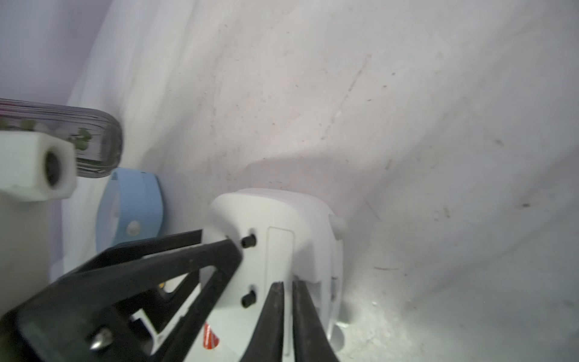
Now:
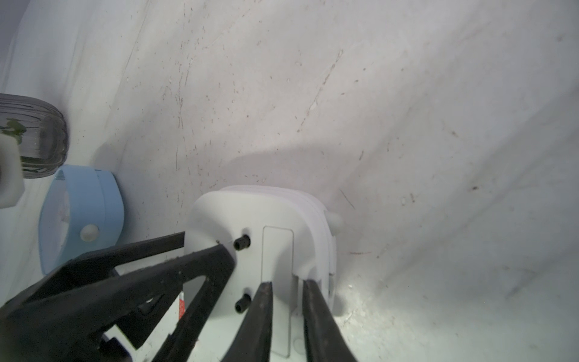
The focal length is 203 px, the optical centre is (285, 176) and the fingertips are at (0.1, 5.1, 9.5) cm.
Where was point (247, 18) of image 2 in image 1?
[276, 30]
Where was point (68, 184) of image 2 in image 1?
[120, 184]
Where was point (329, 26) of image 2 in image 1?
[356, 31]
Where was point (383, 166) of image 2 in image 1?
[412, 176]
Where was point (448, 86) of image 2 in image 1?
[494, 88]
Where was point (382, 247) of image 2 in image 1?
[411, 264]
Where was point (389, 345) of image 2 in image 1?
out of view
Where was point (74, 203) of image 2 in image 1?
[123, 201]
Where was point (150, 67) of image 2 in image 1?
[189, 80]
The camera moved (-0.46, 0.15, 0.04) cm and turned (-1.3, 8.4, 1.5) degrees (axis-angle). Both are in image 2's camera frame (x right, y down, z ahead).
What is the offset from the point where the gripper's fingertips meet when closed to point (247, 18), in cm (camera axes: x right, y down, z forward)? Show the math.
Match in image 1: (276, 30)
Lens distortion: small
Without the rotation = (276, 30) rotated by (1.3, -8.4, -1.5) degrees = (241, 21)
Shift in x = 241 - 247 = -6 px, too small to triangulate
Estimated depth: about 15.6 cm
Right of the camera: about -3.0 cm
Down from the camera: about -11.4 cm
Offset = (right, down, depth) - fingertips = (-3.0, -11.4, 15.6) - (0.1, 5.1, 9.5) = (-3.1, -16.5, 6.1) cm
Between the fingers? no
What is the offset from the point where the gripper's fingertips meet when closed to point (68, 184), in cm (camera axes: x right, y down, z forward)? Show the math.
Match in image 1: (120, 184)
Lens distortion: small
Without the rotation = (120, 184) rotated by (1.3, -8.4, -1.5) degrees = (64, 186)
Shift in x = 64 - 68 = -4 px, too small to triangulate
Estimated depth: about 18.7 cm
Right of the camera: about -20.2 cm
Down from the camera: about 0.7 cm
Offset = (right, down, depth) - fingertips = (-20.2, 0.7, 18.7) - (0.1, 5.1, 9.5) = (-20.3, -4.4, 9.2) cm
Between the fingers? no
